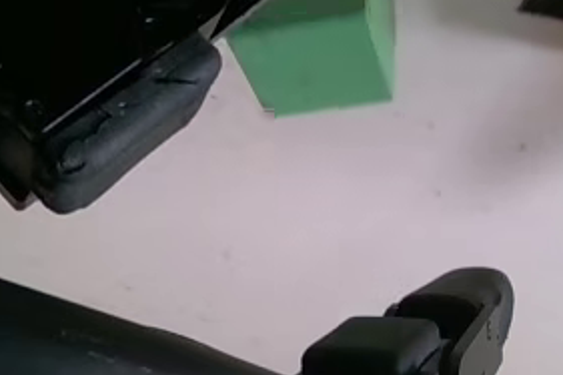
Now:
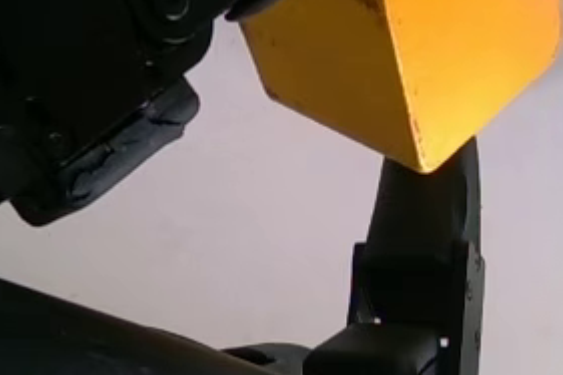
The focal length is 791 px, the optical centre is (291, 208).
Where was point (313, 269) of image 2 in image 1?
[516, 355]
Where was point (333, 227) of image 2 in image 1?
[528, 318]
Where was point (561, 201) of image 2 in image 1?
out of view
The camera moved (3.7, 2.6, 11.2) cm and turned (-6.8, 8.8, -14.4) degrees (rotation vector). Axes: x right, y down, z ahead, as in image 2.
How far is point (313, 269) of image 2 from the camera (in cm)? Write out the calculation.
Match in image 1: (516, 355)
Lens distortion: small
With the camera's turn undone = (516, 355) rotated by (6.8, -8.8, 14.4) degrees = (358, 292)
Parallax in x = 358 - 313 = 45 px
Pixels from centre = 358 - 291 = 67 px
Depth = (focal length · move right - pixels from centre · move ahead) / parallax = (791 · 3.7 - 67 · 11.2) / 45 = (2926.7 - 750.4) / 45 = 2176.3 / 45 = 48.4 cm
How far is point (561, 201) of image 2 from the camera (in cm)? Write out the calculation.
Match in image 1: out of view, so can't triangulate
Depth by eye ≈ 35.0 cm
